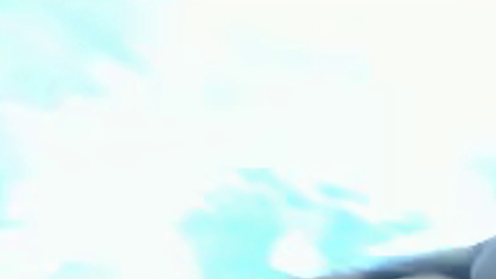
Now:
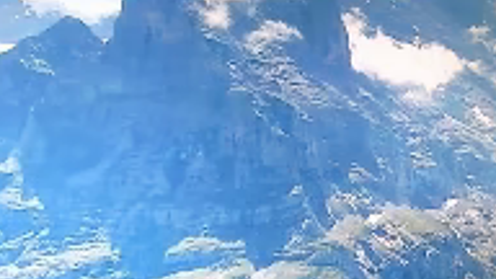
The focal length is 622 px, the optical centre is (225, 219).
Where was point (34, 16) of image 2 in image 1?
out of view
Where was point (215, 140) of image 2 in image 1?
out of view
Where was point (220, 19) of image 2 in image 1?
out of view
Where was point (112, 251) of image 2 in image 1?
out of view
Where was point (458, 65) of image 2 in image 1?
out of view
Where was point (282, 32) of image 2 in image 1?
out of view
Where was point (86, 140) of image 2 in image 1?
out of view
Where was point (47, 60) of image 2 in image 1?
out of view
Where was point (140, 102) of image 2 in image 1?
out of view
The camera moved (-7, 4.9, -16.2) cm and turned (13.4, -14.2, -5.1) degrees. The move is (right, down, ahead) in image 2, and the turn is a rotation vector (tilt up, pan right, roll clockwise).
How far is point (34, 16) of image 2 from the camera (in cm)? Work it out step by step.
Match in image 1: out of view, so can't triangulate
Depth: about 56.4 cm
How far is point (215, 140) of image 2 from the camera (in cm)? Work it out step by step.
Match in image 1: out of view, so can't triangulate
Depth: about 57.5 cm
